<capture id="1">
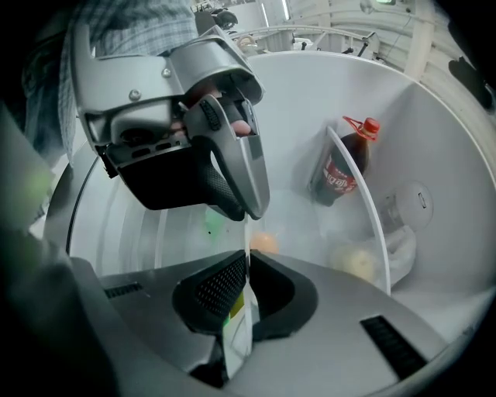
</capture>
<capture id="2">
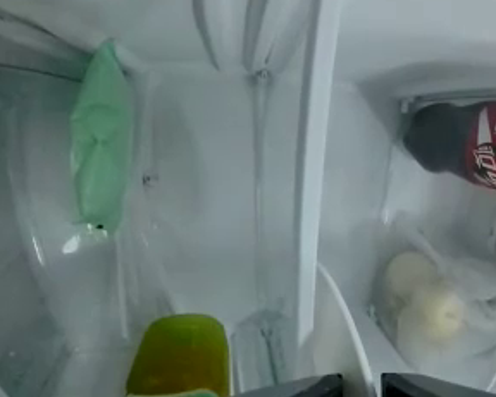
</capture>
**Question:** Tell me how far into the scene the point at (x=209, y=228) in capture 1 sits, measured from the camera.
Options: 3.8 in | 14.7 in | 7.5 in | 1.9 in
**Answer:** 14.7 in

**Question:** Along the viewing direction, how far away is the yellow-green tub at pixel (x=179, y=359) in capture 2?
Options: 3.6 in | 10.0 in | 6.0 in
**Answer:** 10.0 in

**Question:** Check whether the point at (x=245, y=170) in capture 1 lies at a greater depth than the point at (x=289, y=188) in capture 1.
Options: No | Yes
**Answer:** No

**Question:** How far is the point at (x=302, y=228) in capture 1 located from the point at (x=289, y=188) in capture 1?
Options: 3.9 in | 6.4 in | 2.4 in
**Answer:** 6.4 in

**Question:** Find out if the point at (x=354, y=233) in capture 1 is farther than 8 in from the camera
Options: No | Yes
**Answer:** Yes

